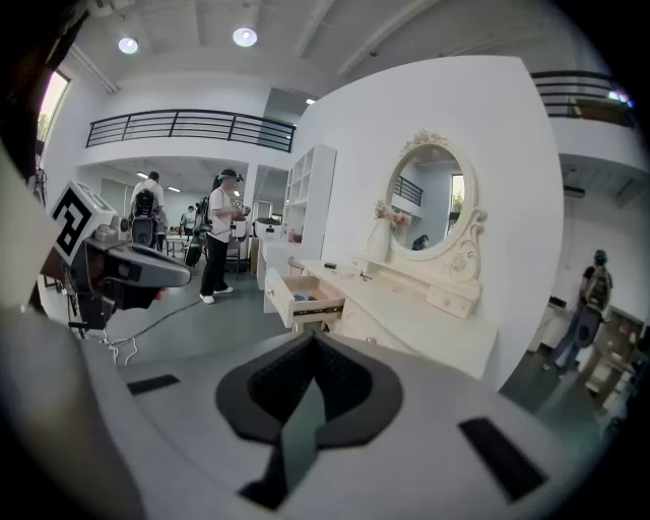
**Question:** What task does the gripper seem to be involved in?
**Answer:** It seems to be working at a dressing table, perhaps putting something in or taking something from an open drawer.

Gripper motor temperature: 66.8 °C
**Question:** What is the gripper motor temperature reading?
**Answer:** 66.8 °C

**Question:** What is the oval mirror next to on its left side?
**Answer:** A vase of flowers stands next to the mirror on its left.

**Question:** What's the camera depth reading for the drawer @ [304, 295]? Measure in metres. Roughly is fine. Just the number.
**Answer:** 0.79

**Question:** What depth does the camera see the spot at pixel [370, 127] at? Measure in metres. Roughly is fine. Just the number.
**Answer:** 1.01

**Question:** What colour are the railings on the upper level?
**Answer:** Black

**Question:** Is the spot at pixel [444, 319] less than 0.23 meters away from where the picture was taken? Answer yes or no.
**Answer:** No

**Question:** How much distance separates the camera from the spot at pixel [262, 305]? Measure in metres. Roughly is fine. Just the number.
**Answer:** 1.78

